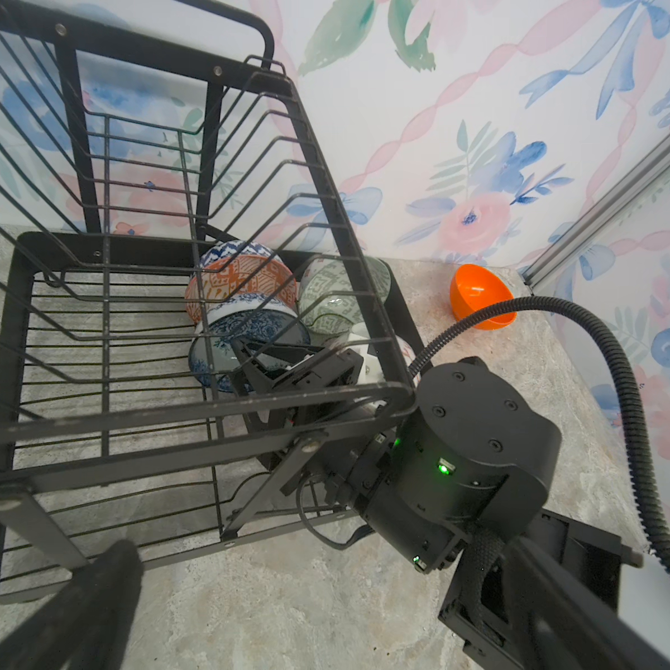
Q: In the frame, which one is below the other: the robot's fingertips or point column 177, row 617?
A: point column 177, row 617
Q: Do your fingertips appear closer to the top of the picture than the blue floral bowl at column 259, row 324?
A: no
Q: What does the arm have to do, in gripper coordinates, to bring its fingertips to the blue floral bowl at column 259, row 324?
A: 56 mm to the left; 56 mm down; 265 mm forward
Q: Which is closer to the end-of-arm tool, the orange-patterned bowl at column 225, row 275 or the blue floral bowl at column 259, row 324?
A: blue floral bowl
